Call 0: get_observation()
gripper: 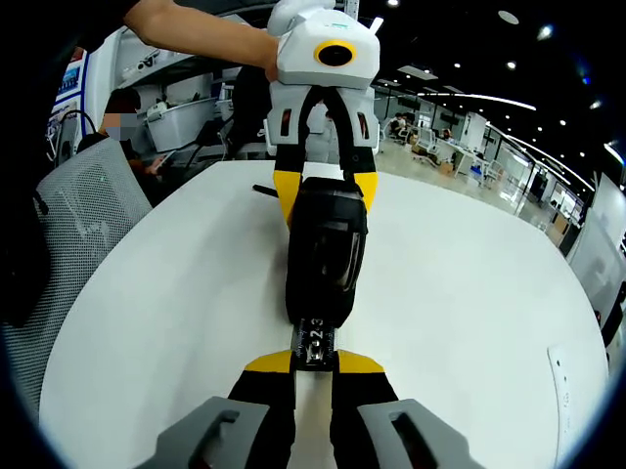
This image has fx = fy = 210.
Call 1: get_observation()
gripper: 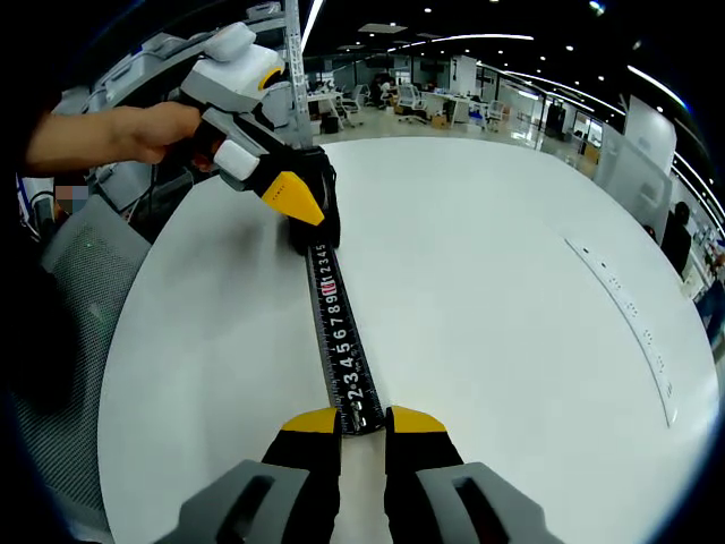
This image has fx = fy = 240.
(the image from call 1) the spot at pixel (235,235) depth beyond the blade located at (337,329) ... 11.2 cm.
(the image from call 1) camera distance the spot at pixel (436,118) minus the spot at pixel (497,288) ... 323.4 cm.
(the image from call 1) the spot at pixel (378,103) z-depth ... 414.9 cm.
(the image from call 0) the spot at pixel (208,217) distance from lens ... 24.8 cm.
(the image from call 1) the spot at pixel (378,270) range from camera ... 20.3 cm.
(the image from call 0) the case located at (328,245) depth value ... 10.9 cm.
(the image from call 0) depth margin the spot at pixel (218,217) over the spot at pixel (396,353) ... 11.8 cm.
